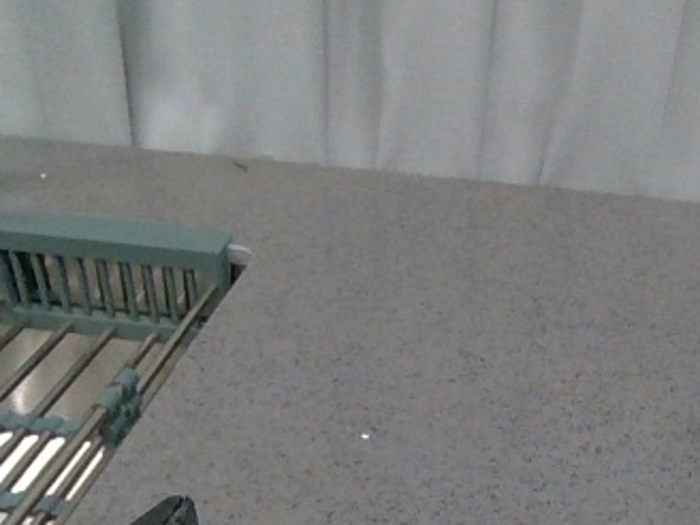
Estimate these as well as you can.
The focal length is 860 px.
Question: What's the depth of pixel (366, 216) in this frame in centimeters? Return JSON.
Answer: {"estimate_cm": 70}

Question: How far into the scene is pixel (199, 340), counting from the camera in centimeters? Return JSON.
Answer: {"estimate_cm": 53}

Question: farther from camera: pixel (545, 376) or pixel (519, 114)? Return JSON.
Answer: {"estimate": "pixel (519, 114)"}

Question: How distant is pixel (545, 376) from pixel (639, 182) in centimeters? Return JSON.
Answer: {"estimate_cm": 30}

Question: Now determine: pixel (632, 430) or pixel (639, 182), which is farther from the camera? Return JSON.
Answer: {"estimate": "pixel (639, 182)"}

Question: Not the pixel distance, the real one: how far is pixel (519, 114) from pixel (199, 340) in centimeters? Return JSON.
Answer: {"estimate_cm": 35}

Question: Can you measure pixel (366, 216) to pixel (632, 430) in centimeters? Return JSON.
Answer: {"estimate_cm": 32}

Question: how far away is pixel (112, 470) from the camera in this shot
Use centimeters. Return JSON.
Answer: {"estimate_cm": 42}

